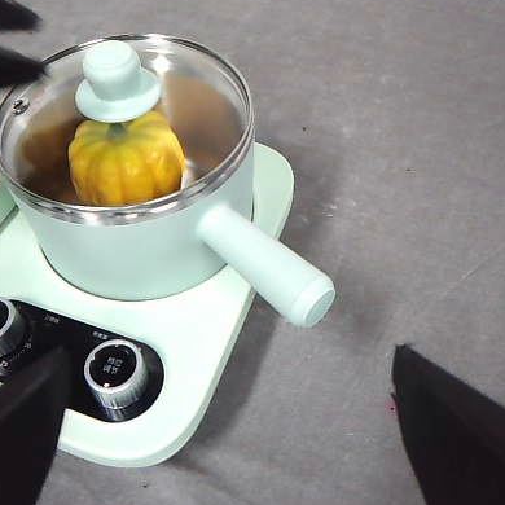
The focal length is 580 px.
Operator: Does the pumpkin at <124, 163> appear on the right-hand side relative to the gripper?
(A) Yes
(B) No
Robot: B
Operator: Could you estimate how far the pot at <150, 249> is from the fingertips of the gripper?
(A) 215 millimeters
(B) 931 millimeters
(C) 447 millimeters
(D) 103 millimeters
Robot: A
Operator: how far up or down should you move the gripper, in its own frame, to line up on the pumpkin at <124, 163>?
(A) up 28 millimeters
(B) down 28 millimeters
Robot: B
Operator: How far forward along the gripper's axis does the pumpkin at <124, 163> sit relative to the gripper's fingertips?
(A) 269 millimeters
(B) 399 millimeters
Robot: A
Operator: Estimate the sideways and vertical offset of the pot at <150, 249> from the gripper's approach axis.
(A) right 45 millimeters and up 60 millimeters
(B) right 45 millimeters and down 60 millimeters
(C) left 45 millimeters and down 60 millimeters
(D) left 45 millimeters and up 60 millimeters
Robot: C
